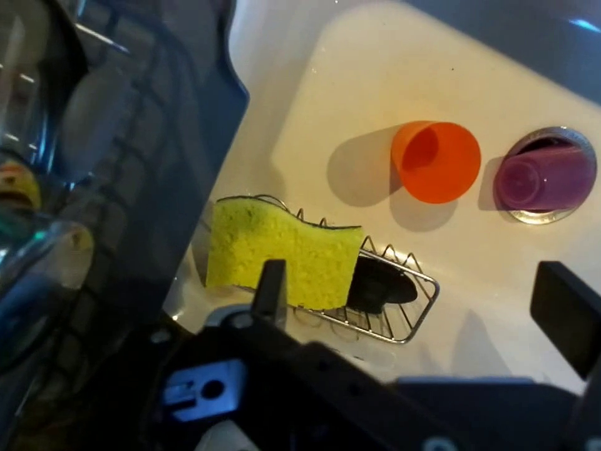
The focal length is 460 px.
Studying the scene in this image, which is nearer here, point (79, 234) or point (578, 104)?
point (79, 234)

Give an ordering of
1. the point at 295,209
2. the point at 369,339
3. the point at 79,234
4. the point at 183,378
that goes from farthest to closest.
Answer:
the point at 295,209
the point at 369,339
the point at 79,234
the point at 183,378

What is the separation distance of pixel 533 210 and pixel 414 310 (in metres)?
0.198

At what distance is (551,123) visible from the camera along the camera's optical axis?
48.2cm

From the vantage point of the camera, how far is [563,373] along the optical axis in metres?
0.541

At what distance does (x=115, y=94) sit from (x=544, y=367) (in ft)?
1.841

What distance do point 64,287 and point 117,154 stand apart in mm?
138

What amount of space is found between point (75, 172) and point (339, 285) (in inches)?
10.16

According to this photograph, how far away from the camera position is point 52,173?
0.147 metres

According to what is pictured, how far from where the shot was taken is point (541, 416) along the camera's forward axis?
8.3 cm

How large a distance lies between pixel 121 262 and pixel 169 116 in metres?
0.095

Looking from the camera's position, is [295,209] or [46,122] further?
[295,209]

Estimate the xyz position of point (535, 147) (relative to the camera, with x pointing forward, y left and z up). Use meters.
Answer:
(0.491, -0.257, 0.085)

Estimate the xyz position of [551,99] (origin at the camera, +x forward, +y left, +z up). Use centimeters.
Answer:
(47.4, -26.6, 13.3)

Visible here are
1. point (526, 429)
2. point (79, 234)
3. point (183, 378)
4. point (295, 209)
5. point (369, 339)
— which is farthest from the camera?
point (295, 209)

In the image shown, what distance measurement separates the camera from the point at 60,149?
0.471 ft

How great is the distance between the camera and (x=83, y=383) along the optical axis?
0.312 meters

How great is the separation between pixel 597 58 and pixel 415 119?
0.636 feet

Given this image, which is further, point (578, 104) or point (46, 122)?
point (578, 104)

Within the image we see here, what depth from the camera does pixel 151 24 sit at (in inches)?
9.24

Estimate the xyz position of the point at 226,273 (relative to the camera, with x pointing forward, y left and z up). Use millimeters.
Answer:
(365, 58, -38)

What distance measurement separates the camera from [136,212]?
0.271m

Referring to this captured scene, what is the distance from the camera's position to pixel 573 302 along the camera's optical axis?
0.130 metres
